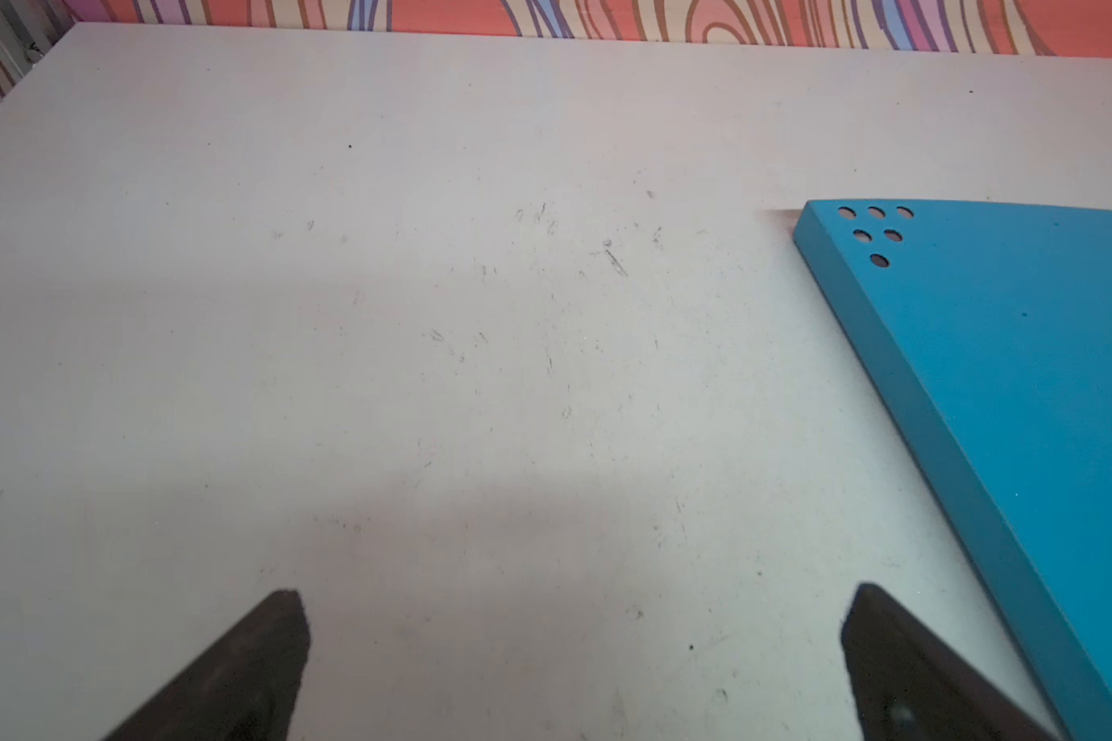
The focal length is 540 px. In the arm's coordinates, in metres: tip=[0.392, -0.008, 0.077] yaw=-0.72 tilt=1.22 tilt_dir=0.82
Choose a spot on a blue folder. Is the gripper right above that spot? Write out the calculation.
Blue folder: at (1101, 373)
Where the gripper would land: (537, 705)
Error right in the image ≈ 0.210 m
Error up in the image ≈ 0.097 m
Image right, in the arm's axes = (cos(yaw), sin(yaw)) = (cos(-0.72), sin(-0.72)) = (0.752, -0.659)
Image up, in the arm's axes = (-sin(yaw), cos(yaw)) = (0.659, 0.752)
Move = error right × image right + error up × image up = 0.210 × (0.752, -0.659) + 0.097 × (0.659, 0.752) = (0.222, -0.065) m
Goal = tip + move = (0.392, -0.008) + (0.222, -0.065) = (0.614, -0.073) m
Length of the move = √(0.222² + (-0.065)²) = 0.231 m
Lined up (within 0.02 m)? 0.231 ≥ 0.02, so no
